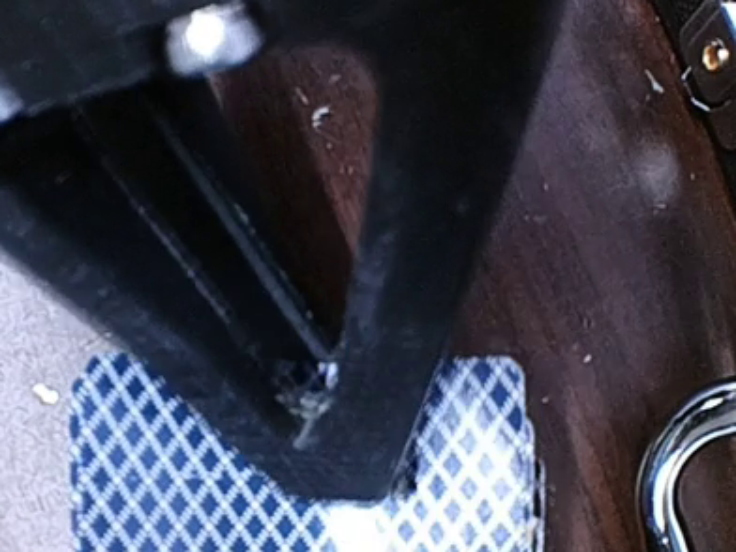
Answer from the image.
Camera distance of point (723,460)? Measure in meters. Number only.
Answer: 0.104
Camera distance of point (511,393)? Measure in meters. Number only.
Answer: 0.085
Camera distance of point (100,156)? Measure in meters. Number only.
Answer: 0.063
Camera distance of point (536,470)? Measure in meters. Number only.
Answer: 0.084
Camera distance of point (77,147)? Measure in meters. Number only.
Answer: 0.060
